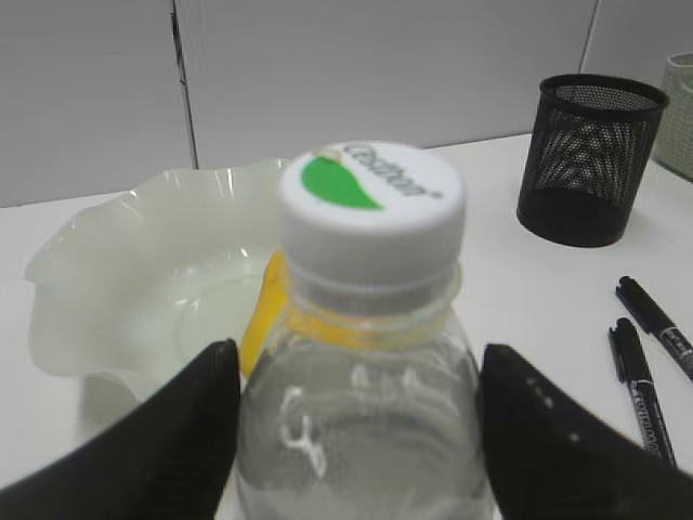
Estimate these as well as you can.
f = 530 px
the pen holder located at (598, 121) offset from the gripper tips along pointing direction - 24.2 cm
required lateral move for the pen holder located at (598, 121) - right
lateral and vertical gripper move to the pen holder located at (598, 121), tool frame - 15.4 cm right / 2.2 cm up
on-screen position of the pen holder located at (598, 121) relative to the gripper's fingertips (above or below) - above
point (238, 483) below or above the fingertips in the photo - below
